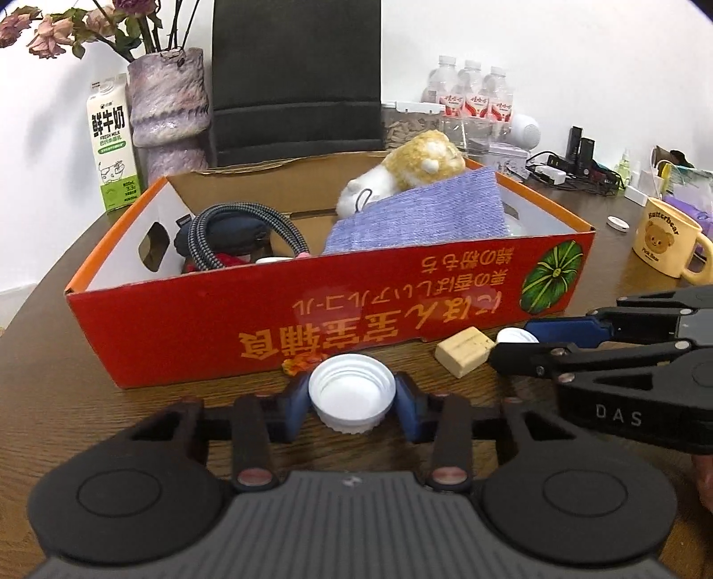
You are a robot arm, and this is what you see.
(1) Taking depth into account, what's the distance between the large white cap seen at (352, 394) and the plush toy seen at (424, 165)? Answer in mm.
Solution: 207
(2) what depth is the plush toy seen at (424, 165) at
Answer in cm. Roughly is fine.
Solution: 27
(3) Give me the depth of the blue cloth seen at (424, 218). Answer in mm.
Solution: 248
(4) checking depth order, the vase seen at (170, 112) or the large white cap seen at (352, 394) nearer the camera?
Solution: large white cap
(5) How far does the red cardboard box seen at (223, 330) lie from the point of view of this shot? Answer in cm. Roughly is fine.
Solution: 15
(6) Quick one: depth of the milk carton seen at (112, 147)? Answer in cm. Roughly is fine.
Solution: 40
